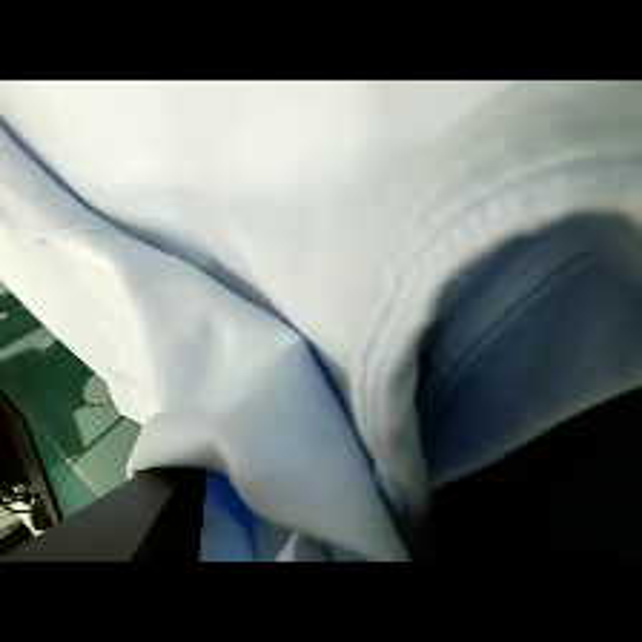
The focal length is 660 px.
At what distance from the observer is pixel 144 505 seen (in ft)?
0.418

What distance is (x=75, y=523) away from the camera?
4.70 inches

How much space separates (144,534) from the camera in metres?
0.121

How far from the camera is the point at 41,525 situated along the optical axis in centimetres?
83.7
